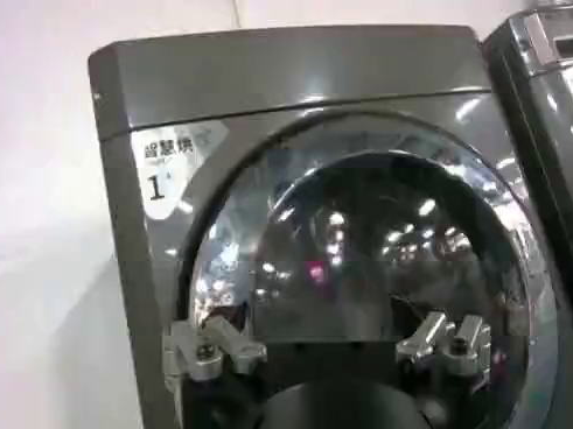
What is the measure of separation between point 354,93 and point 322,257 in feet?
0.895

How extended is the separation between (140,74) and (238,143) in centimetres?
17.5

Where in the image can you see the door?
[375, 258]

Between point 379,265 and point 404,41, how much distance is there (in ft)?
1.331

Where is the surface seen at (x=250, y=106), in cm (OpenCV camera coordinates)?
(-5.3, -16.2, 58.5)

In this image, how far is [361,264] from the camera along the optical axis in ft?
1.898

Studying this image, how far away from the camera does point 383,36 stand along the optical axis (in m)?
0.675

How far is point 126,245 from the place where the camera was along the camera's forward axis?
51.6 cm

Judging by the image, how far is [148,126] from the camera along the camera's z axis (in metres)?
0.548

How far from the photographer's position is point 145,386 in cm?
49.0

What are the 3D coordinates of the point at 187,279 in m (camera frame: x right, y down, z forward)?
(-0.128, 0.084, 0.505)

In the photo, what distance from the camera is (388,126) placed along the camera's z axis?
0.598m

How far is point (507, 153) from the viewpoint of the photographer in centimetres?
66.1

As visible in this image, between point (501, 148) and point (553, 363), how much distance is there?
0.362 meters

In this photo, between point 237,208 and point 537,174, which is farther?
point 537,174

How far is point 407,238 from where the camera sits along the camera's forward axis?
1.990 ft
